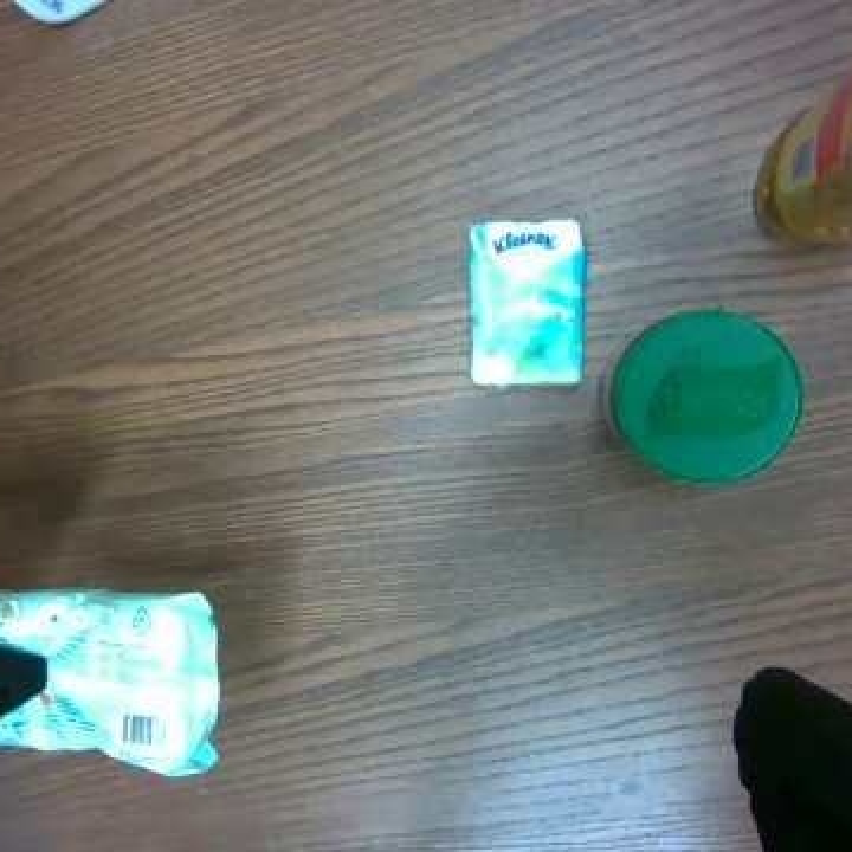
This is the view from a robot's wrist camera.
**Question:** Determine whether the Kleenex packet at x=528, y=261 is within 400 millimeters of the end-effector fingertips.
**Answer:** yes

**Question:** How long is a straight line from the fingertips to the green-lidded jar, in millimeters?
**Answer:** 230

